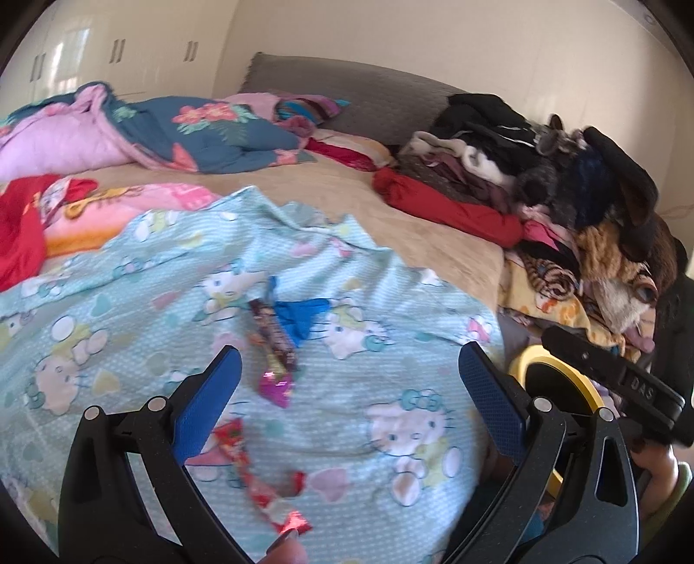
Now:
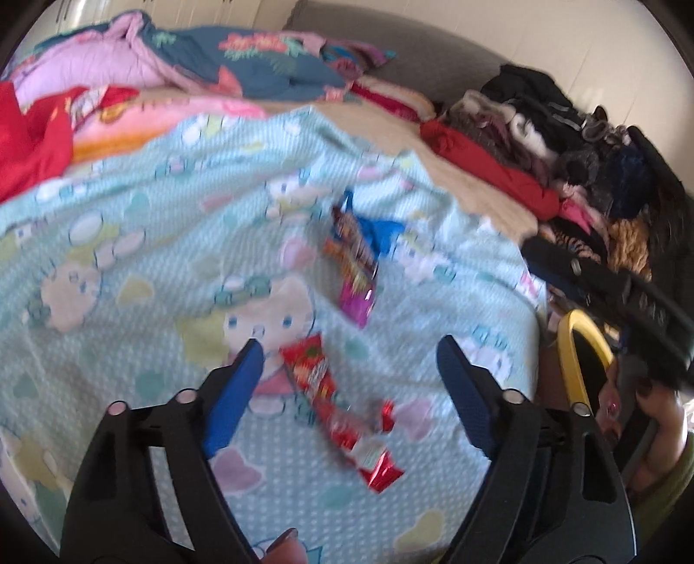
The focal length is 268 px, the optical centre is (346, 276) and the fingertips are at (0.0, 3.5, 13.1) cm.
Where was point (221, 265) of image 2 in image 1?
[167, 361]
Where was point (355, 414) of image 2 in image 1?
[269, 481]
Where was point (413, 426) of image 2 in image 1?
[328, 490]
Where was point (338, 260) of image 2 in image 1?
[260, 350]
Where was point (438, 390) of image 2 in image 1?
[353, 459]
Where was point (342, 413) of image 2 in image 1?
[258, 480]
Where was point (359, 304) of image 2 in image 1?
[277, 389]
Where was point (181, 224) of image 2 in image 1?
[137, 323]
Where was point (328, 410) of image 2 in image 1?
[249, 478]
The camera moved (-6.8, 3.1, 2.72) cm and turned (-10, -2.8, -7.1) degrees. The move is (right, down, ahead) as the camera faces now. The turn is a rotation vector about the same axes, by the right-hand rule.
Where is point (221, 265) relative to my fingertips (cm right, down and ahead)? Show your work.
In image 1: (167, 361)
Lens distortion: too large to triangulate
Estimated depth ≈ 19.2 cm
Right of the camera ≈ -9.7 cm
Down from the camera ≈ -0.8 cm
From the fingertips = (right, down, depth) − fingertips = (-9.7, -0.8, 19.2) − (0.0, 3.5, 13.1) = (-9.7, -4.3, 6.1) cm
Would closing now pinch that exact spot? no
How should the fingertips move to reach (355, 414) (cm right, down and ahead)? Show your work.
In image 1: (269, 481)
Lens distortion: too large to triangulate
Estimated depth ≈ 14.9 cm
Right of the camera ≈ 0.6 cm
Down from the camera ≈ 8.5 cm
From the fingertips = (right, down, depth) − fingertips = (0.6, 8.5, 14.9) − (0.0, 3.5, 13.1) = (0.6, 5.0, 1.8) cm
Would closing now pinch that exact spot? no
